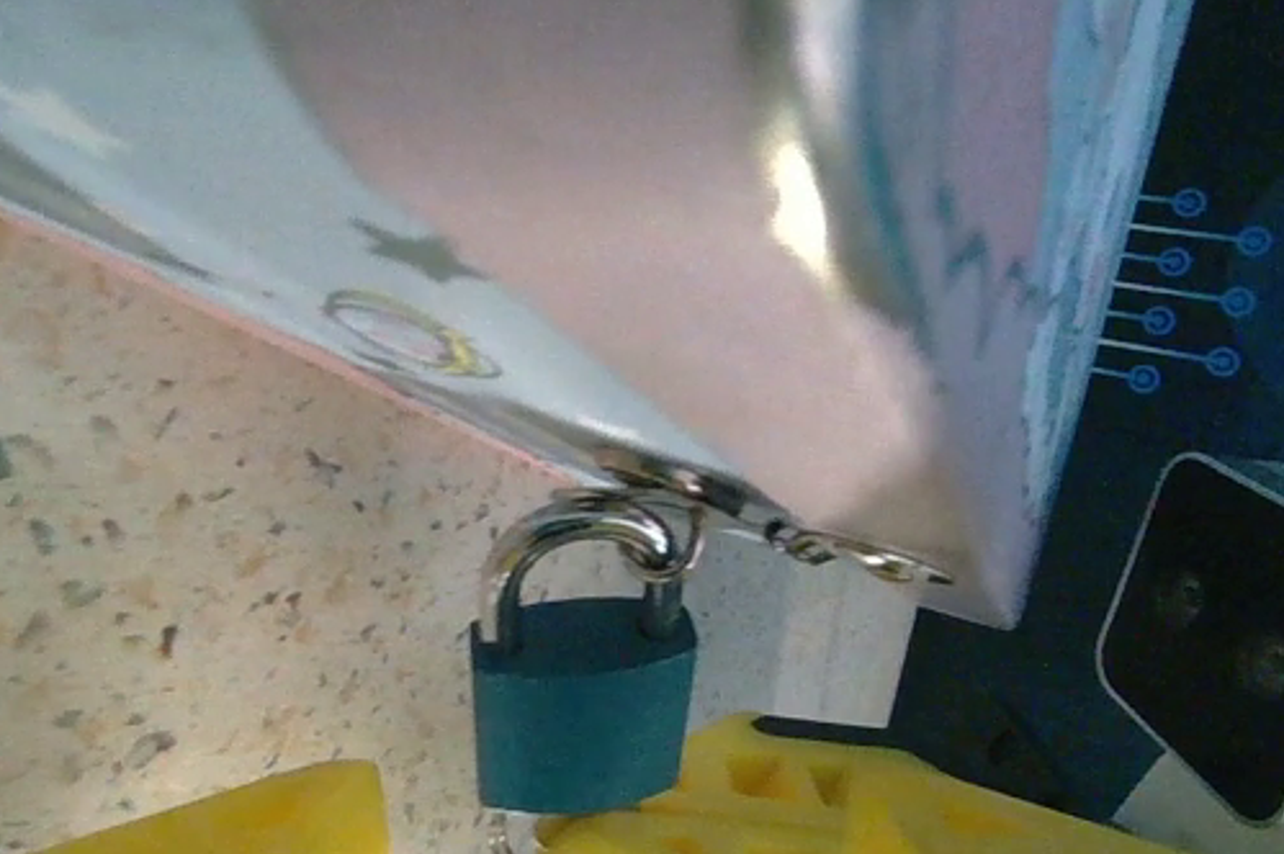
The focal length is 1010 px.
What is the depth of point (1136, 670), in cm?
15.7
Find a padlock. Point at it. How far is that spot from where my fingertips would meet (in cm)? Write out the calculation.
Where the fingertips would meet: pixel (612, 814), depth: about 9.3 cm
Padlock: pixel (580, 677), depth: about 11.2 cm
Ahead = object depth - fingertip depth = 11.2 - 9.3 = 1.9 cm
Right of the fingertips: about -0.3 cm
Down from the fingertips: about -0.8 cm
Total distance = sqrt(ahead^2 + right^2 + down^2) = sqrt(1.9^2 + (-0.3)^2 + (-0.8)^2) = 2.1 cm
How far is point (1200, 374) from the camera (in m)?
0.610
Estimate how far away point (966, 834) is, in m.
0.076
